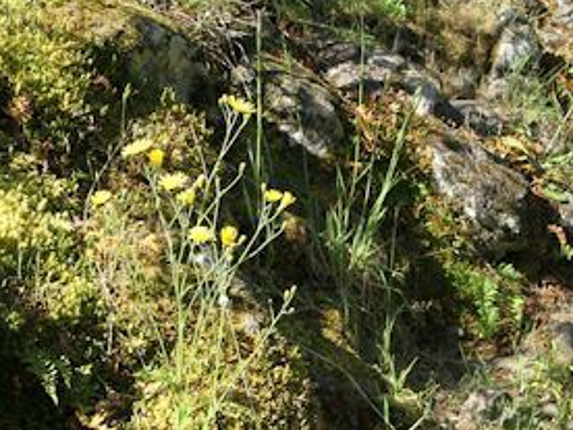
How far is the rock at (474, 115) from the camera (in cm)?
740.6
